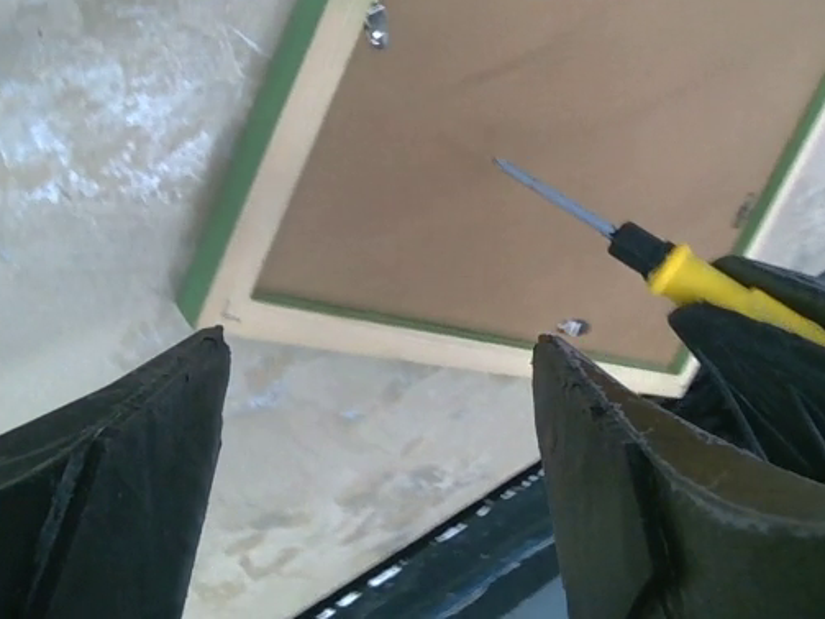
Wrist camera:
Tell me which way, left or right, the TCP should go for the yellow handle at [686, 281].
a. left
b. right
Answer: b
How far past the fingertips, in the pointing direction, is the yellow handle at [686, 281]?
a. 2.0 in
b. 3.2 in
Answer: a
